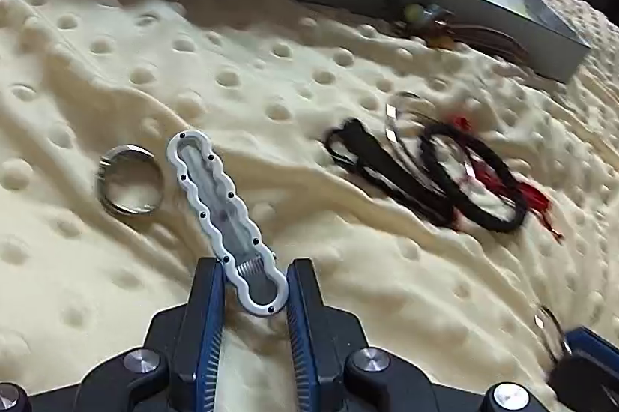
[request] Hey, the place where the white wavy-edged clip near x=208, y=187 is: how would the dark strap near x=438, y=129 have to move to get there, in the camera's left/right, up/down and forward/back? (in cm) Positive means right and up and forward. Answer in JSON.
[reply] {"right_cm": -8.9, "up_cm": -2.0, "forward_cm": -5.2}
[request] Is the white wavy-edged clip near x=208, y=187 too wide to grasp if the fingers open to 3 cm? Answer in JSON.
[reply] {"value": false}
